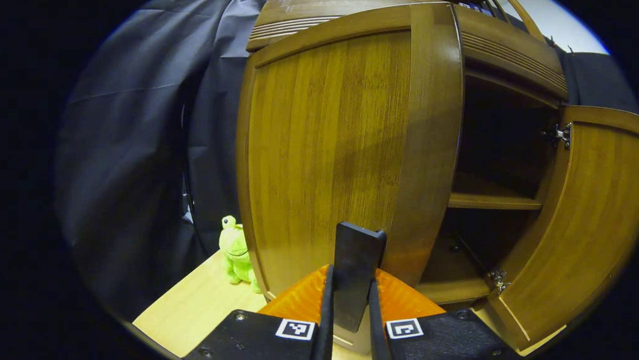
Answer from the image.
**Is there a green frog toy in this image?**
Yes

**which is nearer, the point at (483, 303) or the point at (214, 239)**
The point at (483, 303)

